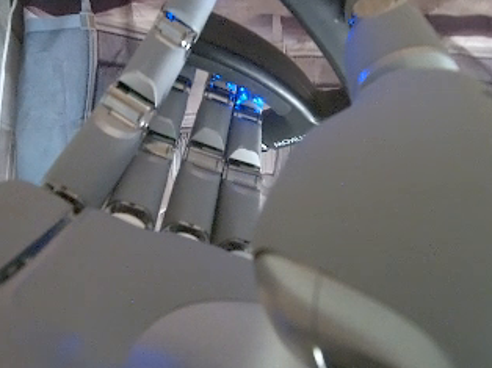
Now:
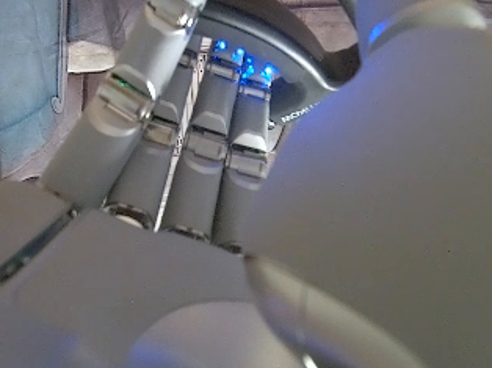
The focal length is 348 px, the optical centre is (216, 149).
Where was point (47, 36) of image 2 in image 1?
[74, 111]
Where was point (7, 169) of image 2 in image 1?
hidden
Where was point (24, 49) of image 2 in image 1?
[51, 123]
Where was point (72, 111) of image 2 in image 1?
hidden
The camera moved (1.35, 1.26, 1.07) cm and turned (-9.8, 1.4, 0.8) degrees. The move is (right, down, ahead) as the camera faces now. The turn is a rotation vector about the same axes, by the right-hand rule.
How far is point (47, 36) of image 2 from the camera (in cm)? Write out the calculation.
Same point in image 1: (74, 111)
Lens distortion: small, but non-square pixels can throw off triangulation
Depth ~ 58.7 cm
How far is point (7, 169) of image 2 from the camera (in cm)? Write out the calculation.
Same point in image 1: hidden, so can't triangulate
Depth ~ 61.3 cm
